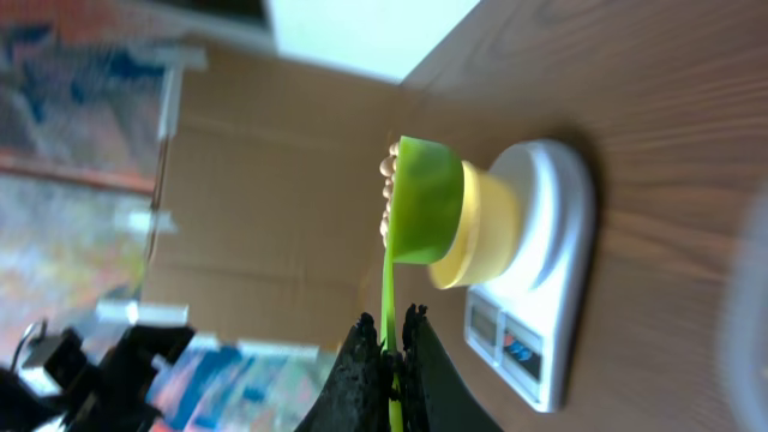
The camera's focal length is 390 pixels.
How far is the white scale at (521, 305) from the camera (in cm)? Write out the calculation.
Actual size ~ 21.8 cm
Edge pixels: (509, 384), (552, 140)
Apparent size = sqrt((552 - 509)**2 + (384 - 140)**2) = 248 px
Distance from the camera = focal length * actual size / apparent size = 390 * 21.8 / 248 = 34.3 cm
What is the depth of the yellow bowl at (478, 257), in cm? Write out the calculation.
Actual size ~ 9.5 cm
Edge pixels: (464, 284), (498, 180)
Apparent size = sqrt((498 - 464)**2 + (284 - 180)**2) = 109 px
Distance from the camera = focal length * actual size / apparent size = 390 * 9.5 / 109 = 34.0 cm
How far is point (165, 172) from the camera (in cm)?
103.8
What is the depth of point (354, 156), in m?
1.119
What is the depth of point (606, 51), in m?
0.319
